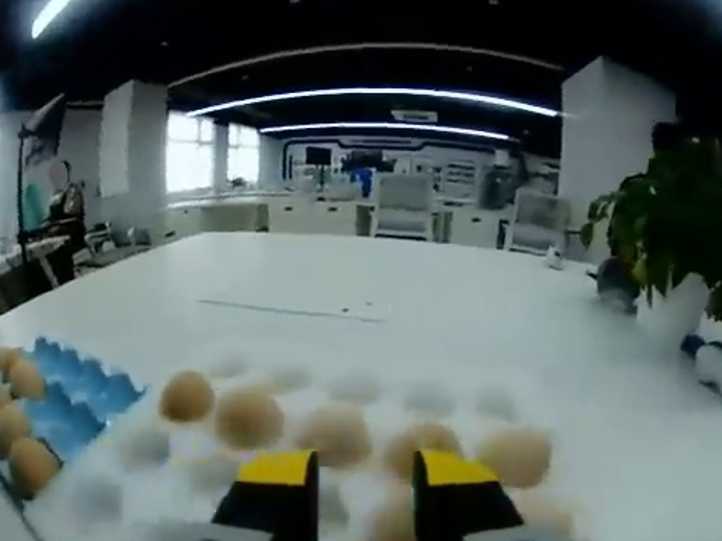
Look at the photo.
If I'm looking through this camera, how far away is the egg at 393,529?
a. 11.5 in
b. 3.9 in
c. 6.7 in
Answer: b.
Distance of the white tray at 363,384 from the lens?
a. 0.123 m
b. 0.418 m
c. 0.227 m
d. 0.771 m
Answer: c.
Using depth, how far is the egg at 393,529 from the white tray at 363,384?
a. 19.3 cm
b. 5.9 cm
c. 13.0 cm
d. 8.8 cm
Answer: c.
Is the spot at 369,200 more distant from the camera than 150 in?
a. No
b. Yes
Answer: a.
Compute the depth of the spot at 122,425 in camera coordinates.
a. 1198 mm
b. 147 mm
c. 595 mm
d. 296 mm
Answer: b.
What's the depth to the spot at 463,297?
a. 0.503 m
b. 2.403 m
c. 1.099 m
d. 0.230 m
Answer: a.
